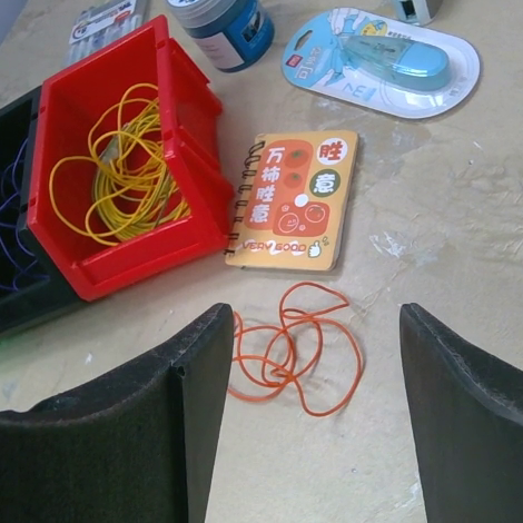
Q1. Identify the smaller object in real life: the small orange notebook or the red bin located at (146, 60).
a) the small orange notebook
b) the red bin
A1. a) the small orange notebook

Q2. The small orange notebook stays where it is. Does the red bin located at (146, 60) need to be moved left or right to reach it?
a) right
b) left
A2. a) right

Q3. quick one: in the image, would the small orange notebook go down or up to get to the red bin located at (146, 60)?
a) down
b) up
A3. b) up

